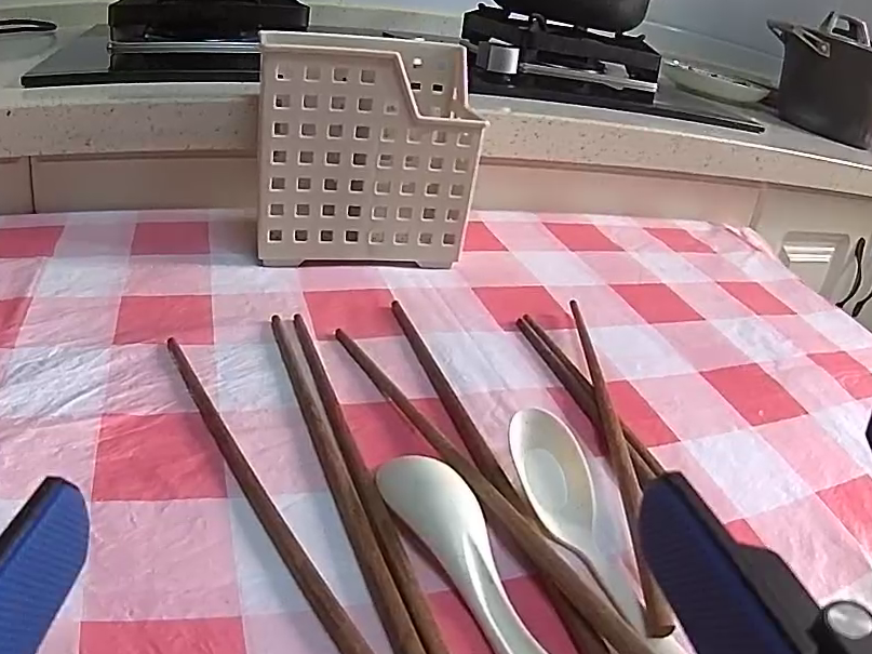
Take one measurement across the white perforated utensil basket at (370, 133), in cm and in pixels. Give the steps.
Physical size: about 14.3 cm
Edges: (258, 148), (480, 153)
Size in pixels = sqrt((480 - 258)^2 + (153 - 148)^2) = 222 px
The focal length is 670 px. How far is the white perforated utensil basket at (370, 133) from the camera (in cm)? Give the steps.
Depth = focal length * physical size / size in pixels = 670 * 14.3 / 222 = 43.2 cm
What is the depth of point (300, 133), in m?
0.404
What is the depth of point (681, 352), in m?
0.392
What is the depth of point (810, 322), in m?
0.453
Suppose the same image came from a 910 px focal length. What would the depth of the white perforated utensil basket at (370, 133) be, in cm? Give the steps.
Depth = focal length * physical size / size in pixels = 910 * 14.3 / 222 = 58.6 cm
